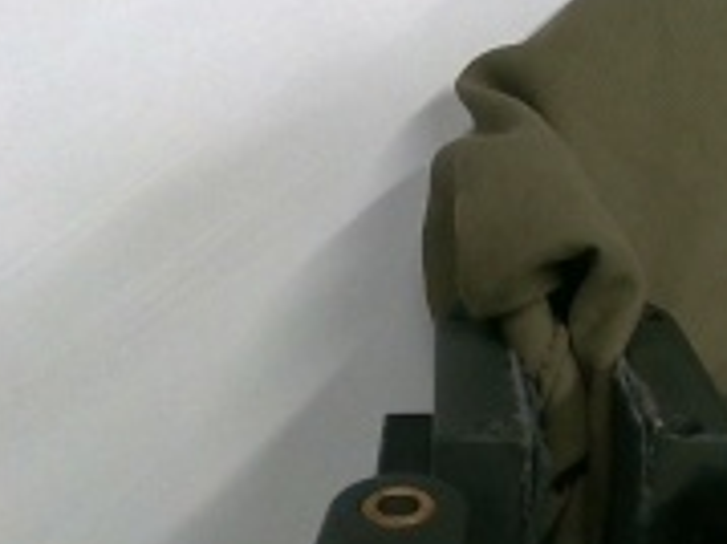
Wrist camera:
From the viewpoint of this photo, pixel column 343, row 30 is 146 millimetres away.
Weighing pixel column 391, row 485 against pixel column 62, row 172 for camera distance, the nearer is pixel column 391, row 485.
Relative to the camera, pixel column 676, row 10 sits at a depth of 135 millimetres.
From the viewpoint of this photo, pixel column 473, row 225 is 95 millimetres away.
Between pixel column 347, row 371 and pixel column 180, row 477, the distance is 25 millimetres.
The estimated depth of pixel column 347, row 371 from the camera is 120 millimetres.
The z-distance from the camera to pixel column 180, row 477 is 115 millimetres.
